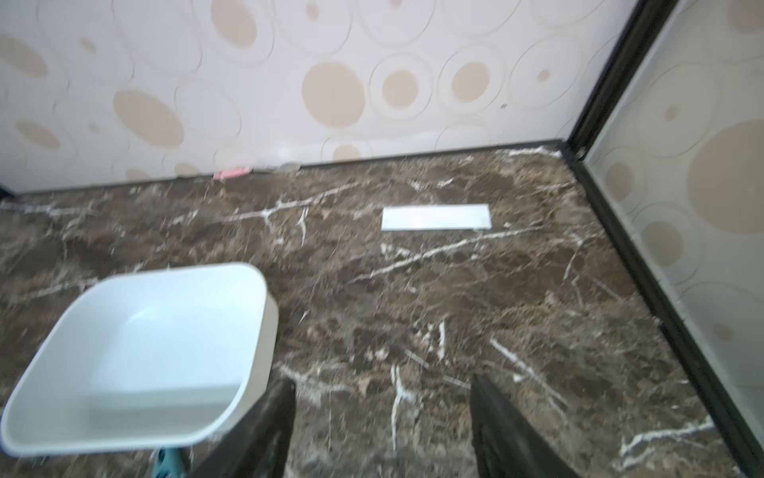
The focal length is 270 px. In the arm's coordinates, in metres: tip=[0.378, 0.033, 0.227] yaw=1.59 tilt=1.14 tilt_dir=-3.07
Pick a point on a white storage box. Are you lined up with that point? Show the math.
White storage box: at (149, 369)
Going straight down, the gripper lands at: (406, 438)
Error right in the image ~ -0.301 m
Error up in the image ~ 0.062 m
Image right, in the arm's axes = (cos(yaw), sin(yaw)) = (cos(1.59), sin(1.59)) = (-0.019, 1.000)
Image up, in the arm's axes = (-sin(yaw), cos(yaw)) = (-1.000, -0.019)
Move = error right * image right + error up * image up = -0.301 * (-0.019, 1.000) + 0.062 * (-1.000, -0.019) = (-0.056, -0.302) m
Target = tip + move = (0.378, 0.033) + (-0.056, -0.302) = (0.322, -0.269) m
Distance to move = sqrt((-0.056)**2 + (-0.302)**2) = 0.307 m
Lined up (within 0.02 m)? 0.307 >= 0.02, so no
